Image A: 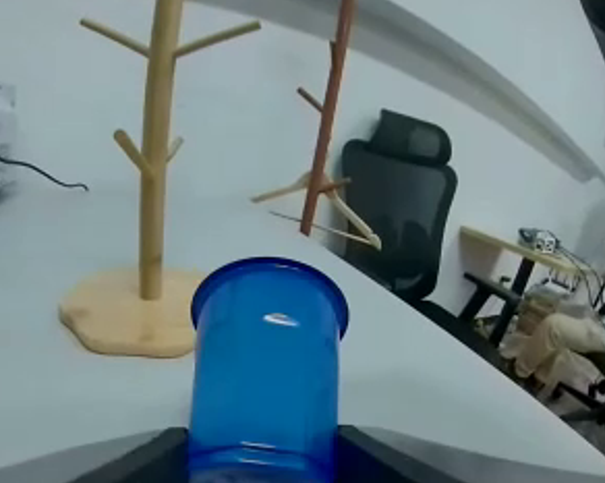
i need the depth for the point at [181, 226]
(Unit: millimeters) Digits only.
528
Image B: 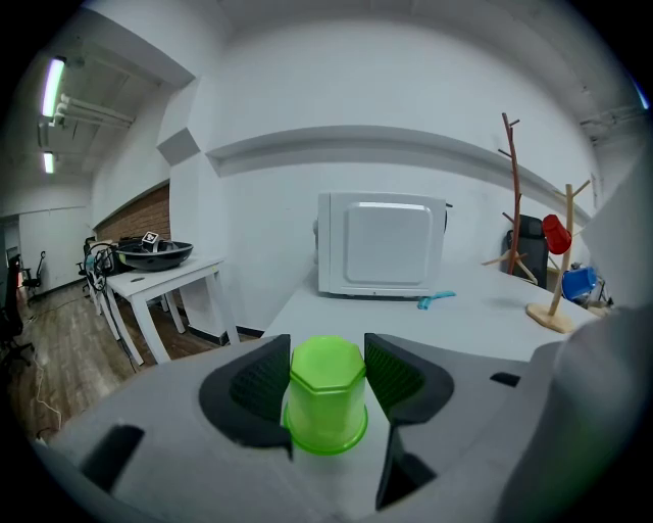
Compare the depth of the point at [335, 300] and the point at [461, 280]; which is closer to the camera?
point at [335, 300]
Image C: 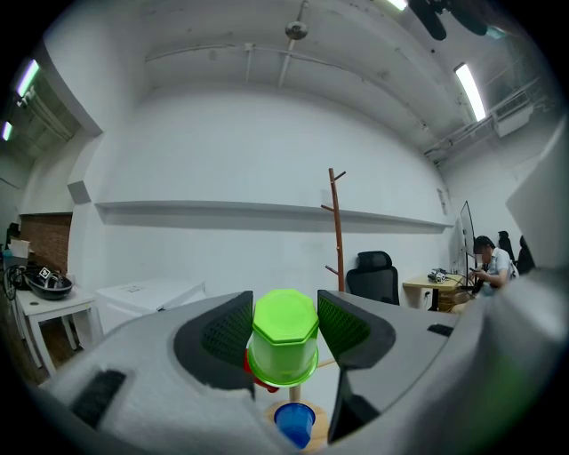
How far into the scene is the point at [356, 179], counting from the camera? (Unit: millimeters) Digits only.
1086
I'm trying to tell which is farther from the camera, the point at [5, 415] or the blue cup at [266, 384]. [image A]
point at [5, 415]
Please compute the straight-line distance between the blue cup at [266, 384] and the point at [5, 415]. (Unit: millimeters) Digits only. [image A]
168
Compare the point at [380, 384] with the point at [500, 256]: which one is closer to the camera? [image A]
point at [380, 384]
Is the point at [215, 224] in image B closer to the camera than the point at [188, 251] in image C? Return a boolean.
False
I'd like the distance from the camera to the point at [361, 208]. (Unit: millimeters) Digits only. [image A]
1172
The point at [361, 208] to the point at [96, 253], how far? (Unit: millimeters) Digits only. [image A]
964
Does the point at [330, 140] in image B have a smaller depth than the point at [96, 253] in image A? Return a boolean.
False
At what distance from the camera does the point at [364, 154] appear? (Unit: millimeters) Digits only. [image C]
1195
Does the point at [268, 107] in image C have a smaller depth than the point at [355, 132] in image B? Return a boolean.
False
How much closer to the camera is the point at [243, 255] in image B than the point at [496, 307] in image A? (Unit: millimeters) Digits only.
1199
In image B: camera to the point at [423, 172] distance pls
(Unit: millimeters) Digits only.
790
